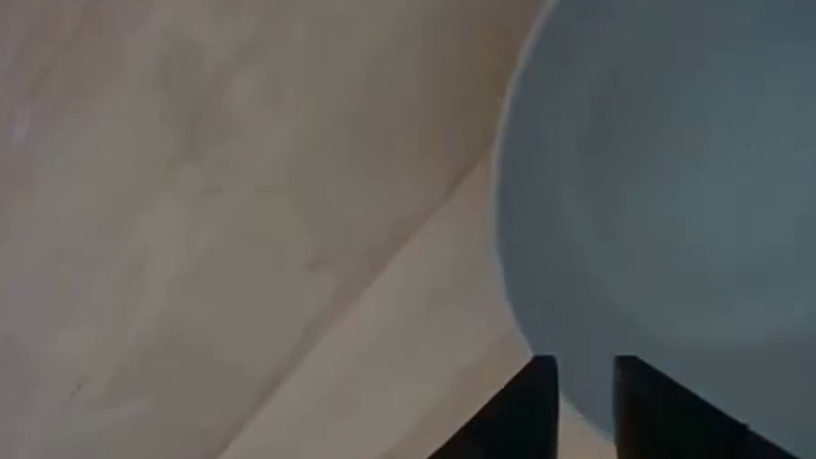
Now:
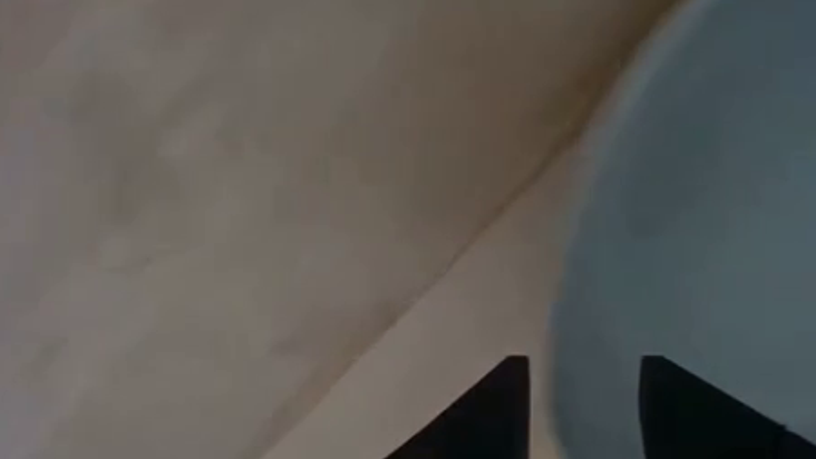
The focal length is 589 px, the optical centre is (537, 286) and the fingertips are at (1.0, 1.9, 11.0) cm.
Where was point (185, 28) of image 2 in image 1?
[240, 6]
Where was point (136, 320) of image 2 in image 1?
[204, 241]
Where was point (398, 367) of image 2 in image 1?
[411, 279]
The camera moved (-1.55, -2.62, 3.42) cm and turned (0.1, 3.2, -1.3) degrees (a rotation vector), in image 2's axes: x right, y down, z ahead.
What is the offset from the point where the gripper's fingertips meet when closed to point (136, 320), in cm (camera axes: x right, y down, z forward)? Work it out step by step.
Match in image 1: (204, 241)
Lens distortion: small
Corrected for the turn = (204, 241) rotated by (-0.1, -3.2, 1.3) degrees = (160, 232)
Parallax in y = 232 - 320 = -88 px
Pixels from centre = 232 - 286 = -54 px
Depth = (focal length * move down - pixels from centre * move ahead) / parallax = (589 * (-2.62) - (-54) * 3.42) / (-88) = (-1543.18 - (-184.68)) / (-88) = -1358.5 / (-88) = 15.4 cm
Right of the camera = (x - centre x) * depth / focal length = (136 - 537) * 15.4 / 589 = -10.5 cm
Down from the camera = (y - centre y) * depth / focal length = (320 - 286) * 15.4 / 589 = 0.9 cm
Offset = (right, down, depth) - fingertips = (-10.5, 0.9, 15.4) - (1.0, 1.9, 11.0) = (-11.5, -1.0, 4.4) cm
Would closing now pinch that exact spot? no
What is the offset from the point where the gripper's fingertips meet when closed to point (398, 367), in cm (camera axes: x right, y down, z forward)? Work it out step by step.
Match in image 1: (411, 279)
Lens distortion: small
Corrected for the turn = (411, 279) rotated by (-0.1, -3.2, 1.3) degrees = (376, 277)
Parallax in y = 277 - 367 = -90 px
Pixels from centre = 277 - 286 = -9 px
Depth = (focal length * move down - pixels from centre * move ahead) / parallax = (589 * (-2.62) - (-9) * 3.42) / (-90) = (-1543.18 - (-30.78)) / (-90) = -1512.4 / (-90) = 16.8 cm
Right of the camera = (x - centre x) * depth / focal length = (398 - 537) * 16.8 / 589 = -4.0 cm
Down from the camera = (y - centre y) * depth / focal length = (367 - 286) * 16.8 / 589 = 2.3 cm
Offset = (right, down, depth) - fingertips = (-4.0, 2.3, 16.8) - (1.0, 1.9, 11.0) = (-5.0, 0.4, 5.8) cm
Would closing now pinch that exact spot? no
